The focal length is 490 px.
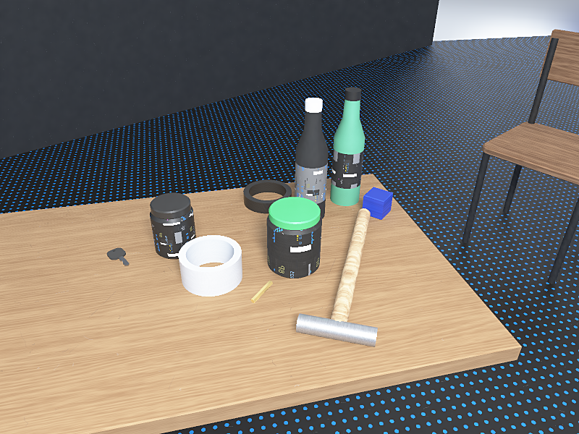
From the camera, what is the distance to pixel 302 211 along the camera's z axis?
0.77 m

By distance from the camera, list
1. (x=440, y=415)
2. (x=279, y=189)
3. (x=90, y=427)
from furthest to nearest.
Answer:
1. (x=440, y=415)
2. (x=279, y=189)
3. (x=90, y=427)

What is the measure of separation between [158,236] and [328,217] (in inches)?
13.03

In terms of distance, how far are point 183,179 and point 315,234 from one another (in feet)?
6.60

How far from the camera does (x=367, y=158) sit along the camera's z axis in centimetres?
291.3

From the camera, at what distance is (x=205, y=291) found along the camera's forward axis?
0.75 m

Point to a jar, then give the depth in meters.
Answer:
(171, 223), 0.792 meters

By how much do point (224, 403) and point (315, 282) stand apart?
260 mm

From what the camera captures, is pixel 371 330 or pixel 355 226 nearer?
pixel 371 330

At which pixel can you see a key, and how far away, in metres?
(118, 255), 0.839 metres

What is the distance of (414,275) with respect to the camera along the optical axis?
0.81m

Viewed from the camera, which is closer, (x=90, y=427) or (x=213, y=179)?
(x=90, y=427)

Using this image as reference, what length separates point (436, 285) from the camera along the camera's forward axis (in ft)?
2.58

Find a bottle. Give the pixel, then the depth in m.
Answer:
(312, 157), 0.869 m

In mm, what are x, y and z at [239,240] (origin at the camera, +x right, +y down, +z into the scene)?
(-90, 43, 887)

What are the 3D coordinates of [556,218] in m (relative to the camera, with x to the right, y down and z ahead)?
(1.283, 0.009, 2.353)

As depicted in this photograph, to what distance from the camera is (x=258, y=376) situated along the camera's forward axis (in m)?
0.63

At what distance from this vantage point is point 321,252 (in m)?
0.86

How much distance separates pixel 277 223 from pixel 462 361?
32.6 centimetres

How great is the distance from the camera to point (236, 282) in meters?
0.77
